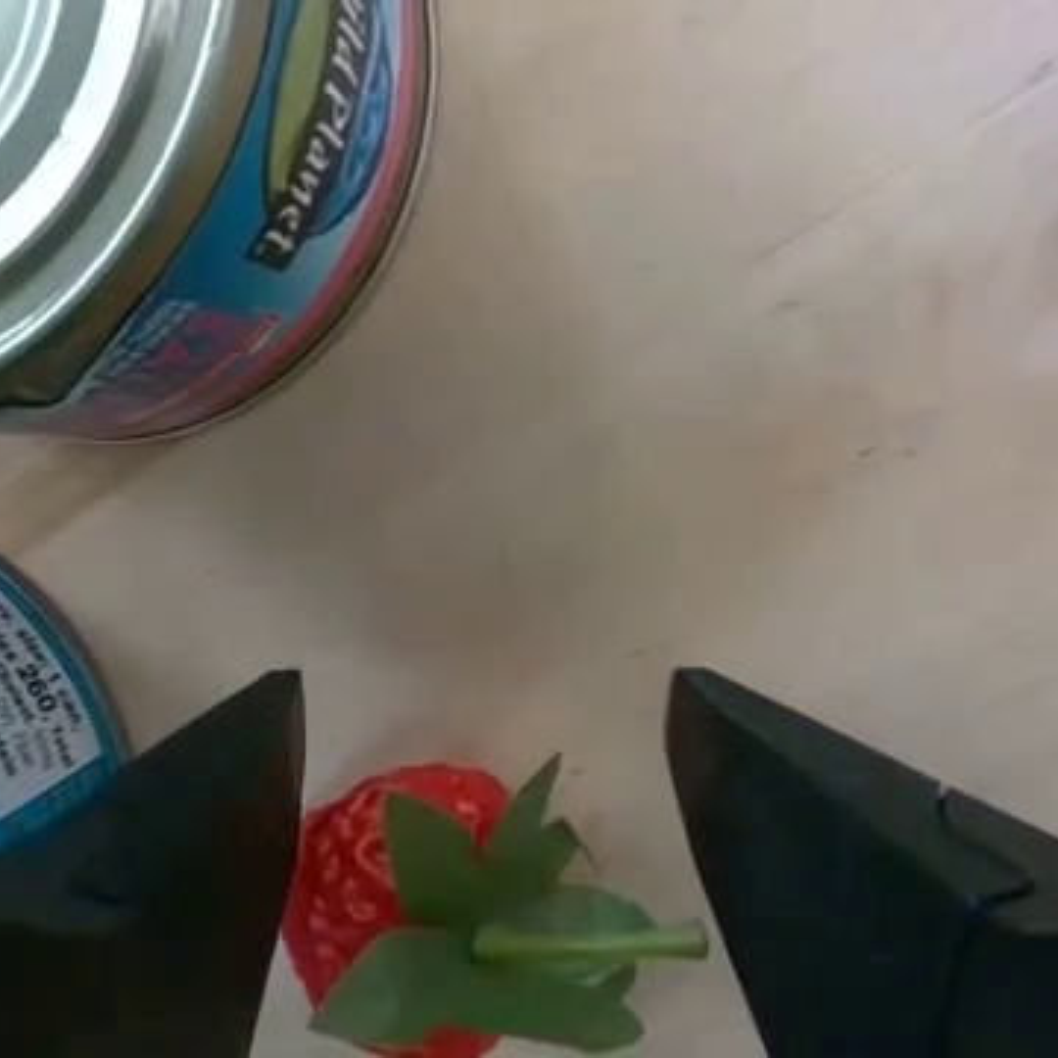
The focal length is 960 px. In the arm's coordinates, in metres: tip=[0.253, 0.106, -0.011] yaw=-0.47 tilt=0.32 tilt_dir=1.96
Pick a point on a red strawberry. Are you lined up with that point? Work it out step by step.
Red strawberry: at (415, 880)
Going straight down, the gripper lands at: (503, 690)
Gap right in the image: about -0.007 m
Gap up in the image: about -0.017 m
Image right, in the arm's axes = (cos(yaw), sin(yaw)) = (cos(-0.47), sin(-0.47)) = (0.892, -0.453)
Image up, in the arm's axes = (-sin(yaw), cos(yaw)) = (0.453, 0.892)
Move = gap right * image right + gap up * image up = -0.007 * (0.892, -0.453) + (-0.017) * (0.453, 0.892) = (-0.014, -0.012) m
New position = tip + move = (0.253, 0.106) + (-0.014, -0.012) = (0.239, 0.094) m
Length of the move = sqrt((-0.014)^2 + (-0.012)^2) = 0.018 m
Lined up (within 0.02 m)? 0.018 < 0.02, so yes
